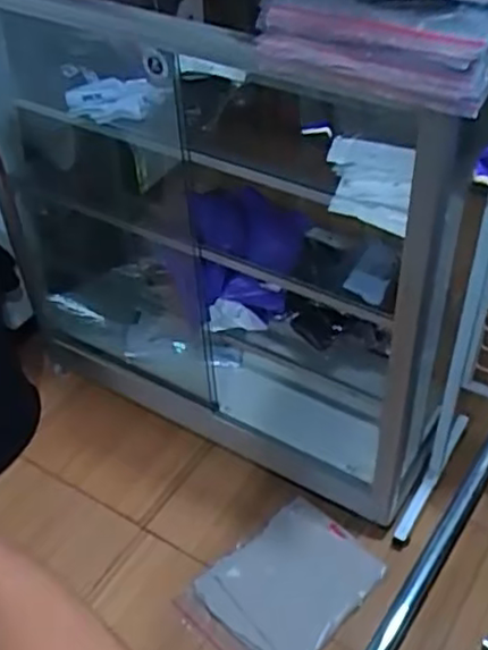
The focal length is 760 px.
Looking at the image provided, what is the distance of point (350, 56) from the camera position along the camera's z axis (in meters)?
0.92

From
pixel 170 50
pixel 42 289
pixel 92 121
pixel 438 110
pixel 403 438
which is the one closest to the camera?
pixel 438 110

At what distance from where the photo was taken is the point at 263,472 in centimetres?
167.0

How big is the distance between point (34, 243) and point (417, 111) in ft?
3.37

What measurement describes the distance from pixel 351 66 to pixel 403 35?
0.08 m

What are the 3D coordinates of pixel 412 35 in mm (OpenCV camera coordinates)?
(191, -328, 863)

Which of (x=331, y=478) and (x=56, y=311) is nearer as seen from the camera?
(x=331, y=478)

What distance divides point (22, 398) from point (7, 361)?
12.4cm

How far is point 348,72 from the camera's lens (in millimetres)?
945

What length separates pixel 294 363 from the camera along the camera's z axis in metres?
1.60

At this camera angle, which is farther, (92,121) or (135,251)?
(135,251)

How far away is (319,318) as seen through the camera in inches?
57.37

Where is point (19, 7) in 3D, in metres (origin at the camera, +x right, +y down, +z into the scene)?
(-0.336, -0.476, 1.149)

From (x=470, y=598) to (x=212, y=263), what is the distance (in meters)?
0.84

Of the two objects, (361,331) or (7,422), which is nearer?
(361,331)

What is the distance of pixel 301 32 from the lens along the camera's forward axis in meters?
0.91

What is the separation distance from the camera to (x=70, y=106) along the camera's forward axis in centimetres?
131.6

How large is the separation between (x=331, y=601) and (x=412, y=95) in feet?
3.31

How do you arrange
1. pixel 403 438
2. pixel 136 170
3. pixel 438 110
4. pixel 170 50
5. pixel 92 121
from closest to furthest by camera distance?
pixel 438 110
pixel 170 50
pixel 92 121
pixel 403 438
pixel 136 170

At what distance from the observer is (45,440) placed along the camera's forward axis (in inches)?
72.27

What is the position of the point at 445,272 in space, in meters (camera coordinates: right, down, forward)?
(0.327, -0.085, 1.230)

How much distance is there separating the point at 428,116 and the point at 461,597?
40.56 inches

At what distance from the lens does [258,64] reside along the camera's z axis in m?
0.99
